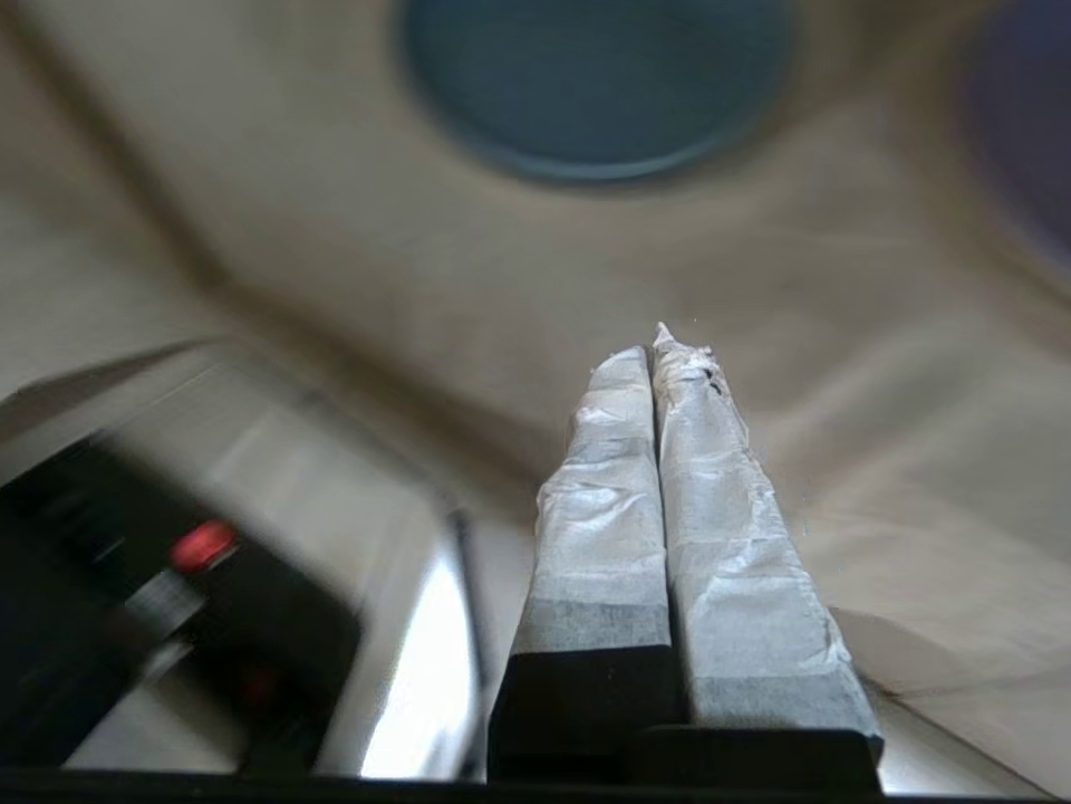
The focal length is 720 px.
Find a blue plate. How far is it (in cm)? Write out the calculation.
Pixel: (596, 79)
Edge pixels: (416, 92), (778, 92)
Apparent size = 778 − 416 = 362 px
Physical size ≈ 18.2 cm
Distance = focal length × physical size ÷ apparent size = 720 × 18.2 ÷ 362 = 36.2 cm
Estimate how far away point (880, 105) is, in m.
0.33
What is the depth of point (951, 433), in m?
0.35
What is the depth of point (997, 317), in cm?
32.7
